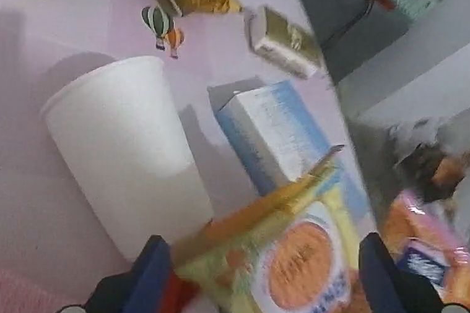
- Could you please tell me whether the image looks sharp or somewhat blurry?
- Somewhat blurry
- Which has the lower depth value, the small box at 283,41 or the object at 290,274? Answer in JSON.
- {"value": "object at 290,274"}
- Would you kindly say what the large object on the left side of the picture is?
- A white cup
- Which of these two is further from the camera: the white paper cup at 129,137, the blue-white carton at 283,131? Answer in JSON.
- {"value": "blue-white carton"}
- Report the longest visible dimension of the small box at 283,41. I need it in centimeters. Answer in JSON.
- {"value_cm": 9.9}
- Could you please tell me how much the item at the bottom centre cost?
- I can't tell from the photo.
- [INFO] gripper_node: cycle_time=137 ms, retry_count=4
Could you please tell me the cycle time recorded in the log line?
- 137 ms
